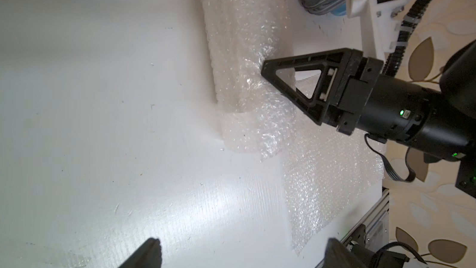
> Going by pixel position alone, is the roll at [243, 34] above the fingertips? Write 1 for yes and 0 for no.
1
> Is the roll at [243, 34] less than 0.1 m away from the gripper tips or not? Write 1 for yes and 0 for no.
0
